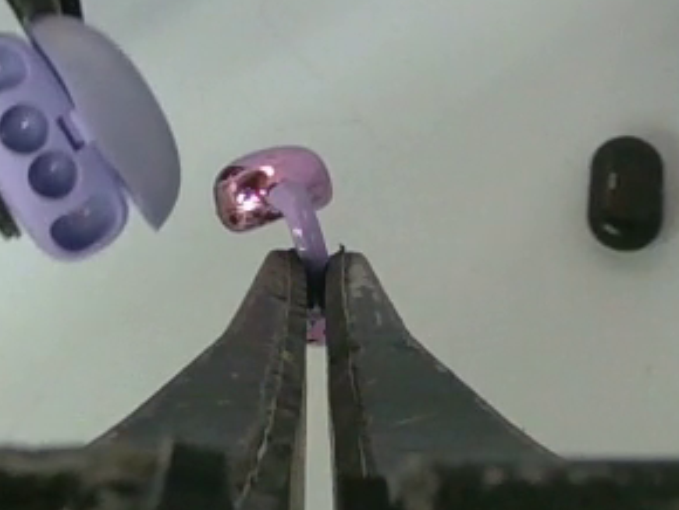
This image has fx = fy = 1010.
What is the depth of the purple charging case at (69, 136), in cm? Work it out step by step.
Actual size ≈ 5.8 cm
Edge pixels: (11, 34), (122, 229)
Size in pixels = √((122 − 11)² + (229 − 34)²) = 224 px
Distance from the camera = focal length × actual size ÷ size in pixels = 1010 × 5.8 ÷ 224 = 26.2 cm
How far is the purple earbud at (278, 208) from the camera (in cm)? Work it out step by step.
Actual size ≈ 1.6 cm
Edge pixels: (215, 205), (318, 210)
Size in pixels = √((318 − 215)² + (210 − 205)²) = 103 px
Distance from the camera = focal length × actual size ÷ size in pixels = 1010 × 1.6 ÷ 103 = 15.7 cm
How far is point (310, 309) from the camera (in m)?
0.126
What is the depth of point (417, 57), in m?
0.631
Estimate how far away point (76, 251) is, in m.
0.267
